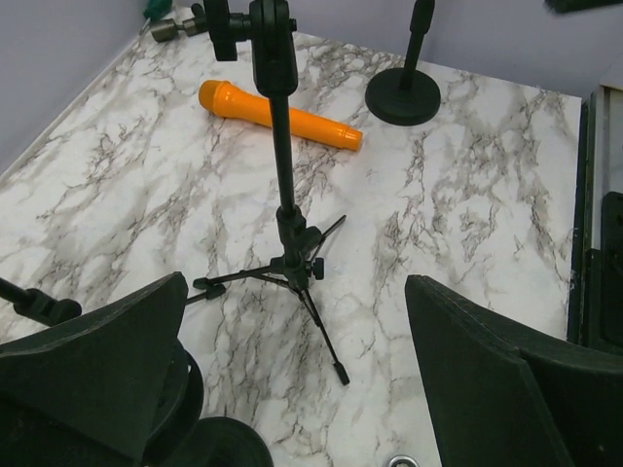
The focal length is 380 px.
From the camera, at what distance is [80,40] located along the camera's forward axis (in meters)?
0.563

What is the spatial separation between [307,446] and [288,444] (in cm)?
1.7

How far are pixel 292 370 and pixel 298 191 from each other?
220 mm

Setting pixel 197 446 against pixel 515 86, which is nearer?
pixel 197 446

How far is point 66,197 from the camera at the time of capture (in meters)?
0.486

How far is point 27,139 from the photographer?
1.747 ft

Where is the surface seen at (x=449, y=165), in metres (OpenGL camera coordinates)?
(0.180, 0.096, -0.506)

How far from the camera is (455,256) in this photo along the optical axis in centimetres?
44.2

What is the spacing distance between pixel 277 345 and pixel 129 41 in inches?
22.83

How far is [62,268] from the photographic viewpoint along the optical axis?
439mm

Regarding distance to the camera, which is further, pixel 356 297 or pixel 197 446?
pixel 356 297

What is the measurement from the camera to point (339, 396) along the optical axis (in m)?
0.370

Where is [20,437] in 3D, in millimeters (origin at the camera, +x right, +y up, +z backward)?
(-51, -35, -66)

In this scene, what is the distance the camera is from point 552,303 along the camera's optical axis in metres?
0.415

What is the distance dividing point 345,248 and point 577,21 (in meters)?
0.451

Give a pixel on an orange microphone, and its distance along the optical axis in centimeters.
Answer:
(313, 127), 50.4 centimeters

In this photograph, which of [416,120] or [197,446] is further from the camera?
[416,120]

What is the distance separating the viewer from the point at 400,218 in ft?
1.535
